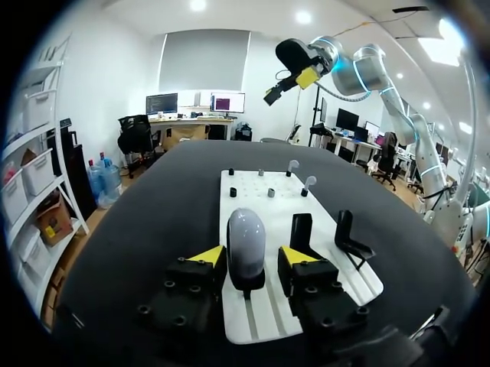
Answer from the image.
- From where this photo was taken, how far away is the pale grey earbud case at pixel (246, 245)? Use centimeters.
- around 9.7 centimeters
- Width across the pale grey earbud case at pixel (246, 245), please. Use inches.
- around 1.0 inches
